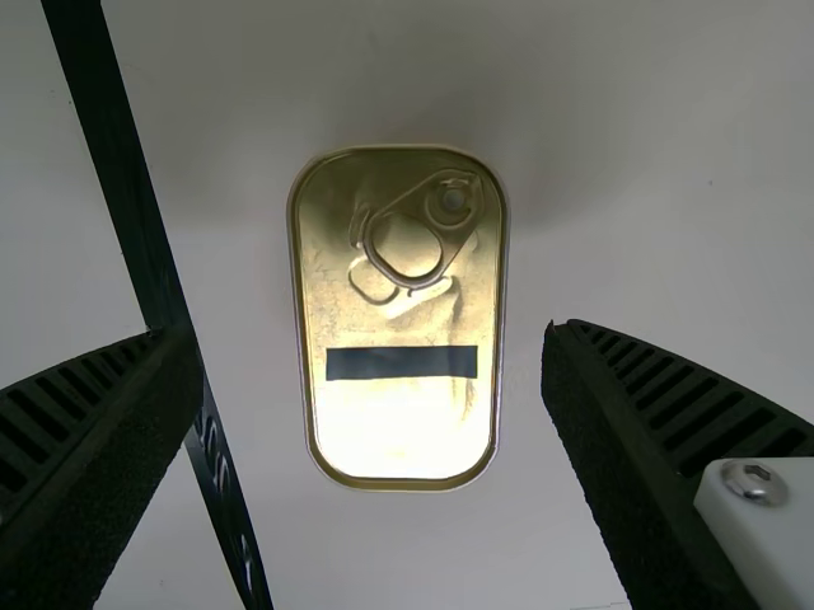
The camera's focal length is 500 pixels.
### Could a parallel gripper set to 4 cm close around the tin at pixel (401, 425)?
No.

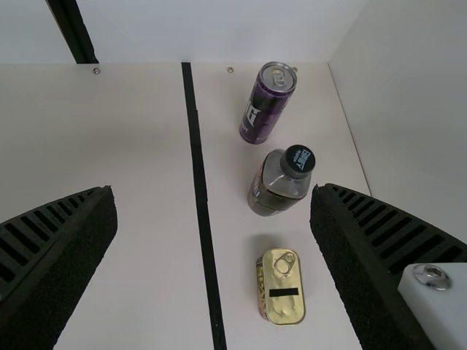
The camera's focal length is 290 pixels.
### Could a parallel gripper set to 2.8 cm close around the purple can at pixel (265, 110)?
No.

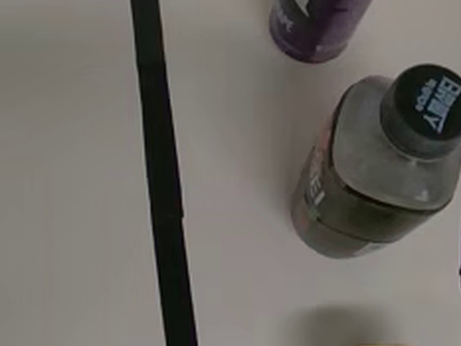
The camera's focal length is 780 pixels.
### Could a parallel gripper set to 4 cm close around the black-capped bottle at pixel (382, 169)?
No.

